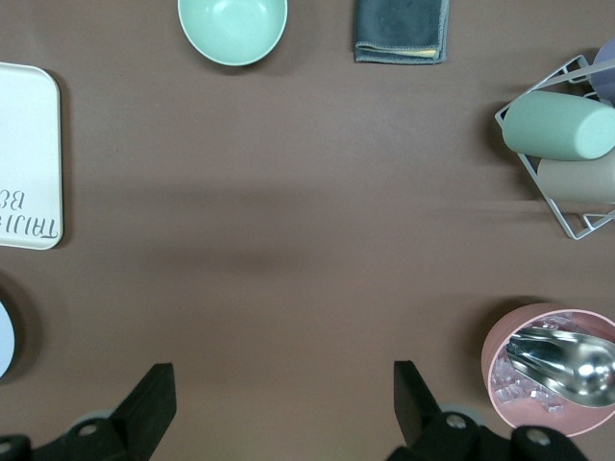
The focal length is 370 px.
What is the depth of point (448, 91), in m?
0.517
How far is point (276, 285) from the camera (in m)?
0.582
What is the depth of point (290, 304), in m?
0.588
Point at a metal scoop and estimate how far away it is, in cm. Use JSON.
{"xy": [552, 371], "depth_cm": 51.9}
